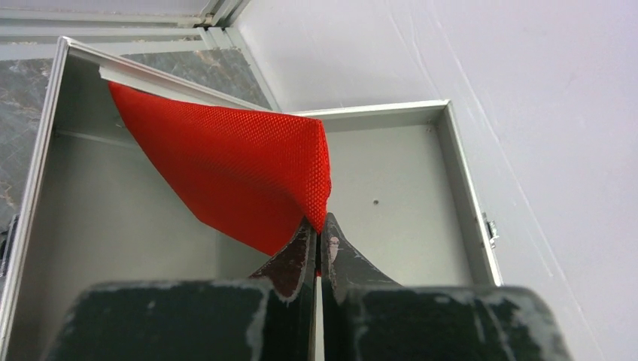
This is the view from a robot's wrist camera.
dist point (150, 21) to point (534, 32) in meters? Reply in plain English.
0.435 meters or so.

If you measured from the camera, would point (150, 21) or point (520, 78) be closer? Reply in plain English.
Going with point (520, 78).

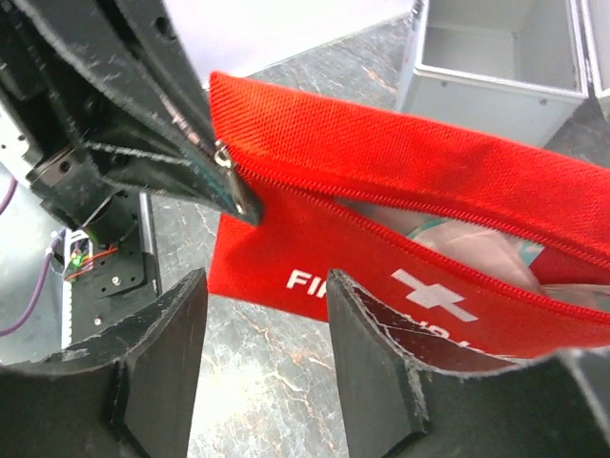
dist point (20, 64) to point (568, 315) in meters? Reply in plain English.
0.209 meters or so.

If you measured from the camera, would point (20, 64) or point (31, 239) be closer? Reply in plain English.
Going with point (20, 64).

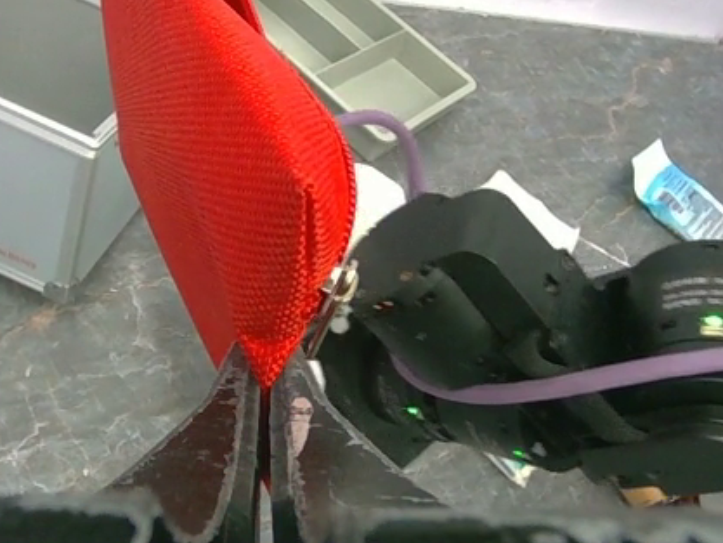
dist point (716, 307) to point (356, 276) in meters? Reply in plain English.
0.122 meters or so.

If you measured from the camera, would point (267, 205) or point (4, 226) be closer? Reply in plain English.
Going with point (267, 205).

